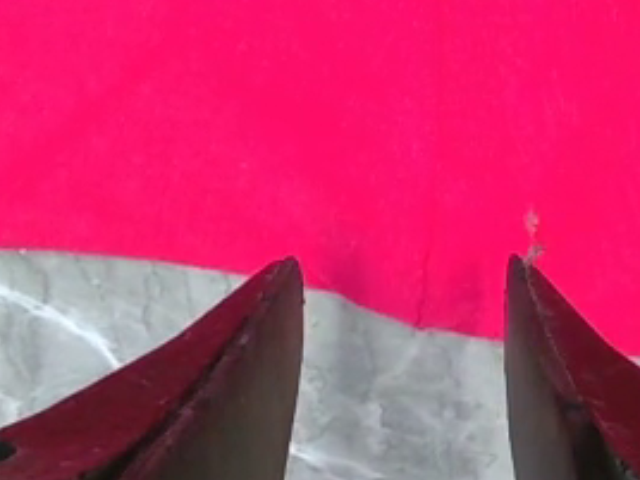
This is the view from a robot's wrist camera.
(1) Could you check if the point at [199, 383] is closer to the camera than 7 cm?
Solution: No.
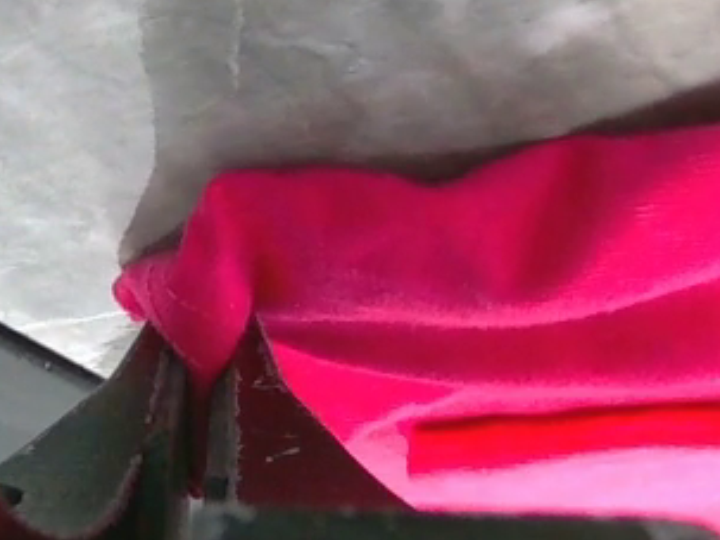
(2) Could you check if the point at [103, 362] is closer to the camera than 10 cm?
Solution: No.
